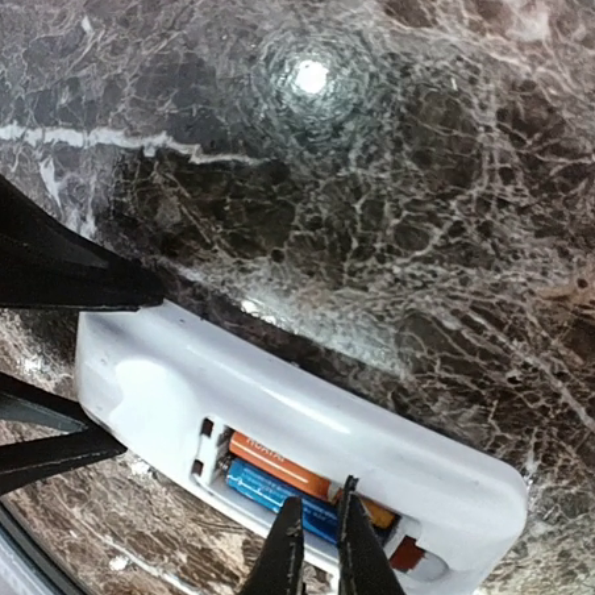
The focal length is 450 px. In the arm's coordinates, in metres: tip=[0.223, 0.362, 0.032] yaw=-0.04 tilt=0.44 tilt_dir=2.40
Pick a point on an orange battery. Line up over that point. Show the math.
Orange battery: pixel (245, 448)
Spot straight below the gripper: (325, 507)
Error right in the image ≈ -0.020 m
Error up in the image ≈ 0.012 m
Image right, in the arm's axes = (cos(yaw), sin(yaw)) = (cos(-0.04), sin(-0.04)) = (0.999, -0.040)
Image up, in the arm's axes = (-sin(yaw), cos(yaw)) = (0.040, 0.999)
Move = error right * image right + error up * image up = -0.020 * (0.999, -0.040) + 0.012 * (0.040, 0.999) = (-0.019, 0.013) m
Target = tip + move = (0.223, 0.362) + (-0.019, 0.013) = (0.204, 0.375) m
Length of the move = sqrt((-0.019)^2 + 0.013^2) = 0.023 m
Lined up before moving (within 0.02 m)? 0.023 >= 0.02, so no
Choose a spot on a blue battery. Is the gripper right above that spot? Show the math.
Blue battery: pixel (269, 491)
Spot straight below the gripper: (325, 507)
Error right in the image ≈ -0.014 m
Error up in the image ≈ 0.000 m
Image right, in the arm's axes = (cos(yaw), sin(yaw)) = (cos(-0.04), sin(-0.04)) = (0.999, -0.040)
Image up, in the arm's axes = (-sin(yaw), cos(yaw)) = (0.040, 0.999)
Move = error right * image right + error up * image up = -0.014 * (0.999, -0.040) + 0.000 * (0.040, 0.999) = (-0.014, 0.001) m
Target = tip + move = (0.223, 0.362) + (-0.014, 0.001) = (0.209, 0.363) m
Length of the move = sqrt((-0.014)^2 + 0.001^2) = 0.014 m
Lined up (within 0.02 m)? 0.014 < 0.02, so yes
